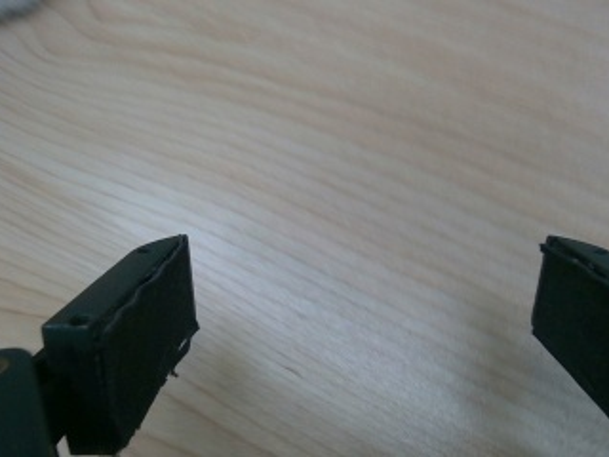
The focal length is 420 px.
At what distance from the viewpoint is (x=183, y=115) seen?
152mm

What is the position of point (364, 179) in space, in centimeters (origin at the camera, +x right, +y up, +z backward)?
(2.0, 1.6, -13.4)

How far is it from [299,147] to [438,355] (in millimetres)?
79

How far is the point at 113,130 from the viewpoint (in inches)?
5.94

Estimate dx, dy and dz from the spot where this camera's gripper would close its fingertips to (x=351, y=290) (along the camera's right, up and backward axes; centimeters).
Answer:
(-0.2, -1.1, -0.6)

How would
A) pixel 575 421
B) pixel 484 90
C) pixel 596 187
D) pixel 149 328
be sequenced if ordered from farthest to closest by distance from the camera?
pixel 484 90
pixel 596 187
pixel 575 421
pixel 149 328

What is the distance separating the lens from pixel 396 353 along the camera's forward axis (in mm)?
109

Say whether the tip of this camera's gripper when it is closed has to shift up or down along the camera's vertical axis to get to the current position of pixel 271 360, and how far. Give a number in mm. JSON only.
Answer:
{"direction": "down", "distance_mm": 29}

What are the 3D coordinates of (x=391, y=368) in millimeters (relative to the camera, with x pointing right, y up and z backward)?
(23, -37, -107)

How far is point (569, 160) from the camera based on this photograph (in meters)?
0.13

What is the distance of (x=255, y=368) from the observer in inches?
4.33

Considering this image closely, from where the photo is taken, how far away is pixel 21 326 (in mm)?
120

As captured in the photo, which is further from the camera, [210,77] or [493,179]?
[210,77]

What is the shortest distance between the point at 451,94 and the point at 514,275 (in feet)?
0.23

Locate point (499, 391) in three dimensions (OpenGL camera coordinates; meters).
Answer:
(0.050, -0.041, -0.102)

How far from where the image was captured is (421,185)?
0.13 metres

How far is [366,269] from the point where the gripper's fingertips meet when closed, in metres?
0.01

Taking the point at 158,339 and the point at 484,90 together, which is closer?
the point at 158,339

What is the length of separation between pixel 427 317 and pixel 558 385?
3.6cm

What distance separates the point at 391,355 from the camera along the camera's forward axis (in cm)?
10.8

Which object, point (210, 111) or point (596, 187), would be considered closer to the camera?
point (596, 187)

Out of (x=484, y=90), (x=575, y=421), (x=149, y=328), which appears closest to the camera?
(x=149, y=328)

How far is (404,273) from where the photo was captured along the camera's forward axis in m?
0.12

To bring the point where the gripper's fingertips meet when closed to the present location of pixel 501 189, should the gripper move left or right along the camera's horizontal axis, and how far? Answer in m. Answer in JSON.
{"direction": "right", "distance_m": 0.047}

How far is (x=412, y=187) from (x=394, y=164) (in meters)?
0.01

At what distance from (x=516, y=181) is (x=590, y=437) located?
0.241 feet
